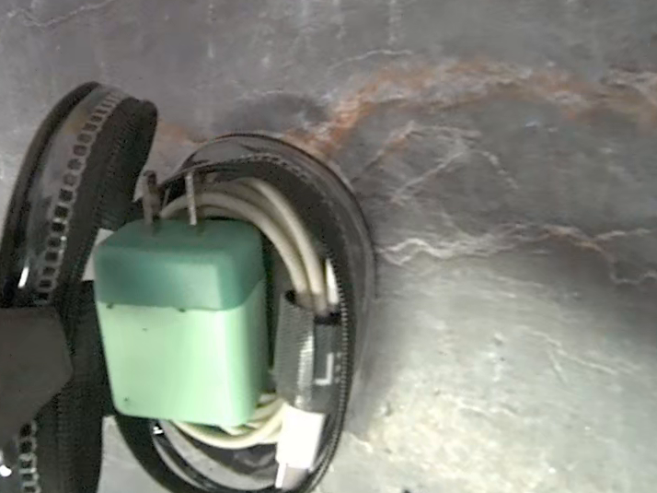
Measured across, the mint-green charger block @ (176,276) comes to 4 centimetres.
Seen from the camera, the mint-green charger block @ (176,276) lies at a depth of 13 centimetres.
